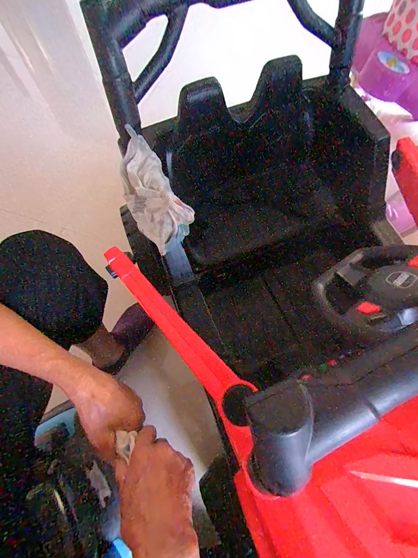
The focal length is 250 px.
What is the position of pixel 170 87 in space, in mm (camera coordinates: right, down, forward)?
(-65, -321, 426)

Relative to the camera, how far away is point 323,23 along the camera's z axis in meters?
0.451

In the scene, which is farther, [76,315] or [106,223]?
[106,223]

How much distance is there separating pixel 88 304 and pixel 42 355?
0.187m

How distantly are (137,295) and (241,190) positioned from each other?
0.348 meters

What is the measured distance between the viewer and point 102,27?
0.400 meters

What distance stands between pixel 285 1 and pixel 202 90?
0.630ft

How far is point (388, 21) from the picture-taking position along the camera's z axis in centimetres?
59.7

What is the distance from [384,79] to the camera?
557 millimetres

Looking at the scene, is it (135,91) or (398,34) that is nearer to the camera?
(135,91)

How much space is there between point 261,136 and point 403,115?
96.2 cm

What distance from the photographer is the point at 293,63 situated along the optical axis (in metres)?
0.450

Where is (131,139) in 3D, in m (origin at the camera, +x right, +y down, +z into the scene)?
(-0.124, -0.223, 0.406)

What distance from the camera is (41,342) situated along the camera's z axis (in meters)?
0.300

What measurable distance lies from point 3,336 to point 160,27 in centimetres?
46.0

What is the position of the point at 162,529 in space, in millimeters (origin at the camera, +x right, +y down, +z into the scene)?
(-42, 227, 230)

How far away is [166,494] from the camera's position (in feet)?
0.828

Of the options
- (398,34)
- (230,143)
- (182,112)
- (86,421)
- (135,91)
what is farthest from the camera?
(398,34)

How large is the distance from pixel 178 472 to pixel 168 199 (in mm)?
355

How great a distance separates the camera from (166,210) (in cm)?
39.7

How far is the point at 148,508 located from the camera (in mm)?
242

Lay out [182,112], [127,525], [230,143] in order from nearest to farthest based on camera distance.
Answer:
1. [127,525]
2. [182,112]
3. [230,143]
